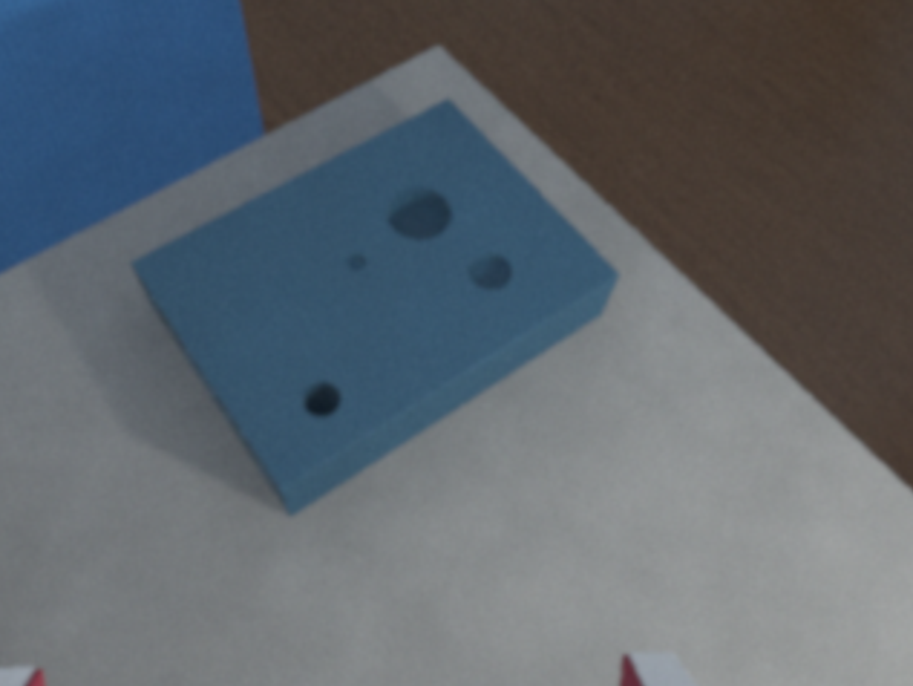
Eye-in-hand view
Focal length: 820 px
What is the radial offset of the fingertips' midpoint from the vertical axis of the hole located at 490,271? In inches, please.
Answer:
About 10 in
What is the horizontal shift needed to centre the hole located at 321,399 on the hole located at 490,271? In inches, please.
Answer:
About 5 in
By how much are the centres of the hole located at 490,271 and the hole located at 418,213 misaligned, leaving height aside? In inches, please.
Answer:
About 2 in
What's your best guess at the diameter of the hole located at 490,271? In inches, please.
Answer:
About 1 in
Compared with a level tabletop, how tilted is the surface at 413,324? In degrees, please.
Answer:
About 0°
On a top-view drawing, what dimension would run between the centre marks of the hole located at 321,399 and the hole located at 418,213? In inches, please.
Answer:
About 5 in
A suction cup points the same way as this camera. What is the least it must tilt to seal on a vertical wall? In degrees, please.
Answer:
About 61°
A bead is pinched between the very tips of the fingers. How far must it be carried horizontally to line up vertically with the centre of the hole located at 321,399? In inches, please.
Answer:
About 6 in
